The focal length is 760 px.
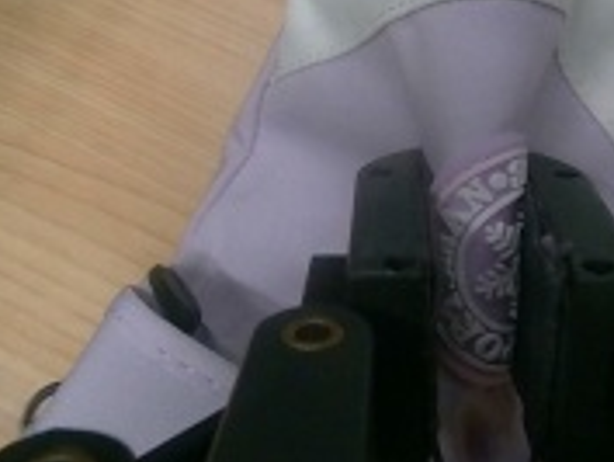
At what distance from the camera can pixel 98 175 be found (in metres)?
0.235

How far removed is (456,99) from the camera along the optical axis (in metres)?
0.096

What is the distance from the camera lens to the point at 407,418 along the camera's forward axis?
7.8 centimetres

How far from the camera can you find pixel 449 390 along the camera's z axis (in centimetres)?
9.6

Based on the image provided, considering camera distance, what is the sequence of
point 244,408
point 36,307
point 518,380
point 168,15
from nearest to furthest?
point 244,408 → point 518,380 → point 36,307 → point 168,15

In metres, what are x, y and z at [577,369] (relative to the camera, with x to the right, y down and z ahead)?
(0.027, 0.014, 0.075)

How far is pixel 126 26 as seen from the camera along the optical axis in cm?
24.9

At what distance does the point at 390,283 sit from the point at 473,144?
0.028 meters

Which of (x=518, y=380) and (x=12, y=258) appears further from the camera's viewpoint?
(x=12, y=258)

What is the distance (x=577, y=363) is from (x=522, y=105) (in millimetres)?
36

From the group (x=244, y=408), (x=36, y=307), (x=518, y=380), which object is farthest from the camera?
(x=36, y=307)

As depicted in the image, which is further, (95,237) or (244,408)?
(95,237)

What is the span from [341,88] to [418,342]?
0.159 feet

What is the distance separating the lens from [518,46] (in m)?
0.094

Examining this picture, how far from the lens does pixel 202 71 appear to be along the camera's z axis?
23.9cm

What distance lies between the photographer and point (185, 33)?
9.61 inches

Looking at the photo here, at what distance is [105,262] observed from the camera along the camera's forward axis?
0.226 m

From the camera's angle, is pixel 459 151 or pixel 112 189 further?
pixel 112 189

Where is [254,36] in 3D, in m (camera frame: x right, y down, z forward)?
(-0.016, -0.062, 0.239)

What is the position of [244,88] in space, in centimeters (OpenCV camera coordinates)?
(-1.9, -4.4, 23.4)

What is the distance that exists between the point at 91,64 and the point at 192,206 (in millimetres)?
62

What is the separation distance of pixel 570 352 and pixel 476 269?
0.021 m
